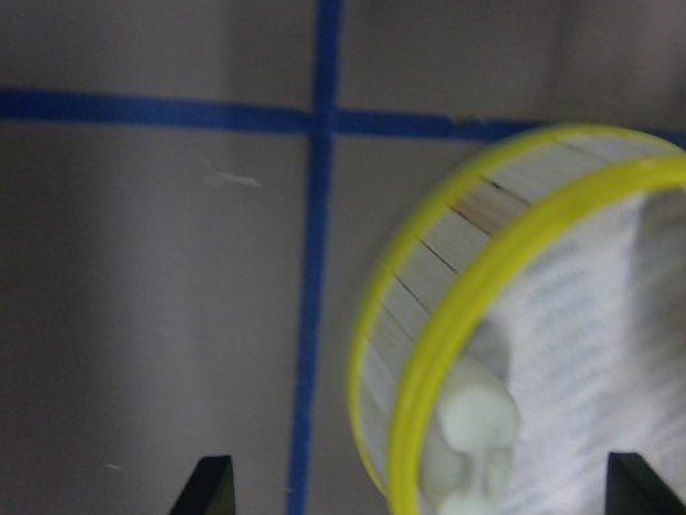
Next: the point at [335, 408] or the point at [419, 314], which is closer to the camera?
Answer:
It looks like the point at [419, 314] is nearer.
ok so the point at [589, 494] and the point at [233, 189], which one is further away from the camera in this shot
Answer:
The point at [589, 494] is the more distant one.
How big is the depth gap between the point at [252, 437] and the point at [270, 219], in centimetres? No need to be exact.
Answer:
Estimated 4 cm.
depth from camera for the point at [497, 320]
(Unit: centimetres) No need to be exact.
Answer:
The depth is 25 cm.
